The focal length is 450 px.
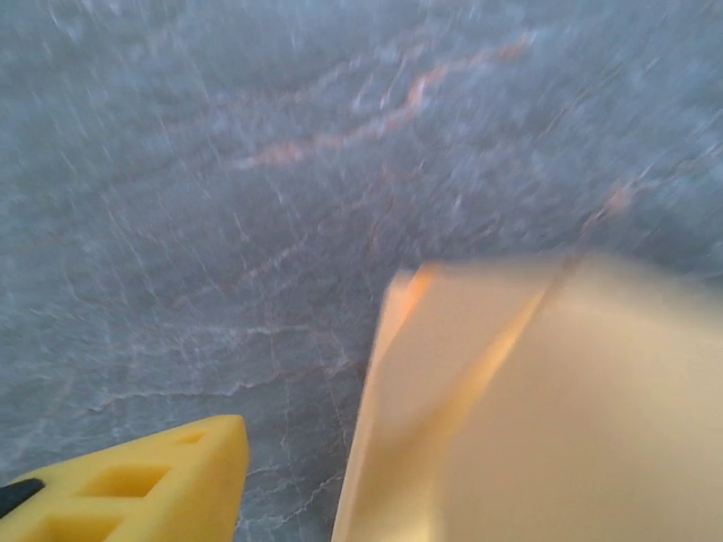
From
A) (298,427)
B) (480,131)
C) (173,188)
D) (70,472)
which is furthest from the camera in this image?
(480,131)

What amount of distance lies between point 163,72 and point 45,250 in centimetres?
10.2

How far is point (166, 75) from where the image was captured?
219mm

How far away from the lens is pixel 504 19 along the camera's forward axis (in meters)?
0.249

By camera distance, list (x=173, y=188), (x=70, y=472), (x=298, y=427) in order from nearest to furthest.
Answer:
(x=70, y=472), (x=298, y=427), (x=173, y=188)

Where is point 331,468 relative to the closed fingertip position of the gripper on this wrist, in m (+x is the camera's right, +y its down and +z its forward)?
(-0.011, 0.040, 0.075)

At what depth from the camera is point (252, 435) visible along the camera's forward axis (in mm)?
170

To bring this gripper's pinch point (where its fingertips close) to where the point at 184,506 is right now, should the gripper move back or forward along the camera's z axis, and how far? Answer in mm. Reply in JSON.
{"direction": "back", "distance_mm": 29}

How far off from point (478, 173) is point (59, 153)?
0.195 metres

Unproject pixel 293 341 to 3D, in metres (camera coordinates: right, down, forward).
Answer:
(-0.026, 0.029, 0.183)

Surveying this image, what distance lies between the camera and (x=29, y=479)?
65 millimetres

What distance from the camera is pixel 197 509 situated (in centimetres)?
6.9

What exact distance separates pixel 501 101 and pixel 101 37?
0.678ft

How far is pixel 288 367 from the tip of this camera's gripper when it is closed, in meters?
0.091

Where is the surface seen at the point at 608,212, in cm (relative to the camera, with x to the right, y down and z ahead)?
(12.3, -2.9, 21.4)

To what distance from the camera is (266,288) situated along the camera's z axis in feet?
0.620

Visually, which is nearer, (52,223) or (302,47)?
(52,223)

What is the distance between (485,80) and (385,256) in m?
0.115

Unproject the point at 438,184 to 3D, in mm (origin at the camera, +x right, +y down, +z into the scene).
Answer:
(39, -42, 212)

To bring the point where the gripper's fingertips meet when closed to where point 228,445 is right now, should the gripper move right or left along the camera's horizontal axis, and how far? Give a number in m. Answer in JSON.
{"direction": "left", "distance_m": 0.025}

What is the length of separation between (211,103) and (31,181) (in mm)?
87

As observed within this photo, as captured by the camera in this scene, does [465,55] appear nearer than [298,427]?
No

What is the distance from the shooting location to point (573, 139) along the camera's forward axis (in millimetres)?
226

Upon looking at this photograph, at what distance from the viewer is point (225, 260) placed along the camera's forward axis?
19.1 cm

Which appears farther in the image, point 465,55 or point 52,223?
point 465,55

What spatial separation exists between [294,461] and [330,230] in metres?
0.096

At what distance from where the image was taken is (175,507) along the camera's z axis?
62mm
